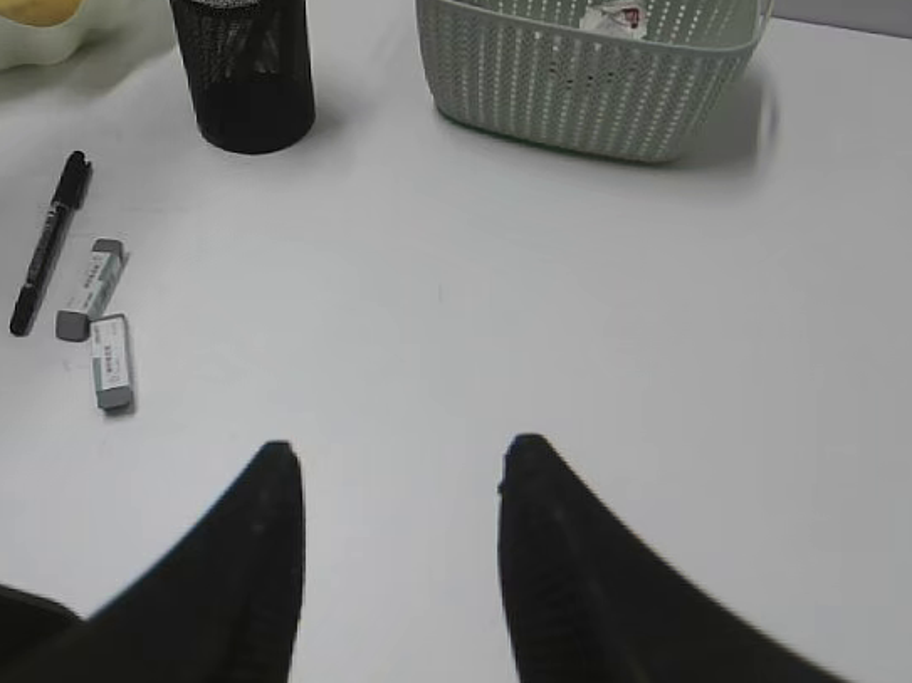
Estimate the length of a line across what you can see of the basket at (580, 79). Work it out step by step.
True span ~ 18.5 cm
Opposite edges: (422, 62), (748, 62)
Span in pixels = 748 - 422 = 326 px
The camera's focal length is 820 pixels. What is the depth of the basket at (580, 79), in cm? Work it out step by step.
Depth = focal length * true span / span in pixels = 820 * 18.5 / 326 = 46.5 cm
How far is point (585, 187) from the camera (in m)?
0.495
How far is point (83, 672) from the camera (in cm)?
6.7
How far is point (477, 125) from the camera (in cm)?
52.3
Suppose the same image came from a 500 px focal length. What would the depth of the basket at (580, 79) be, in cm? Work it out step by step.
Depth = focal length * true span / span in pixels = 500 * 18.5 / 326 = 28.4 cm
